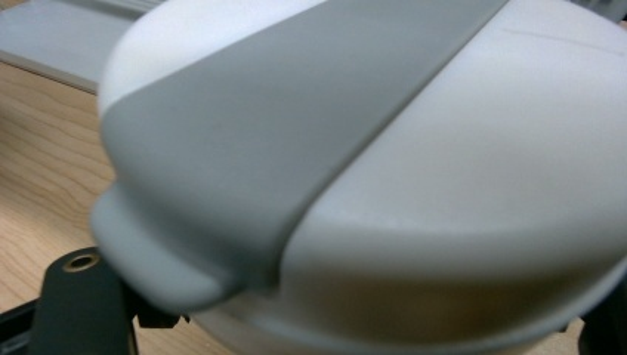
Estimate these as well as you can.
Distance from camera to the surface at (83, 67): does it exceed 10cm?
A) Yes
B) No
A

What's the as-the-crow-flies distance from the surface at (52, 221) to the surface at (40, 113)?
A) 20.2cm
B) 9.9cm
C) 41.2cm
B

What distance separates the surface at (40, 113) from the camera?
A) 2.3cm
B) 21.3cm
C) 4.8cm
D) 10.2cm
B

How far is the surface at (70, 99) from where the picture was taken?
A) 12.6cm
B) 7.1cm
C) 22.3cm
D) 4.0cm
C

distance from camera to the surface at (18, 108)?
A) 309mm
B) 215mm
B

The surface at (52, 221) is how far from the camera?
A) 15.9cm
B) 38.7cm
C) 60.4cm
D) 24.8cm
A

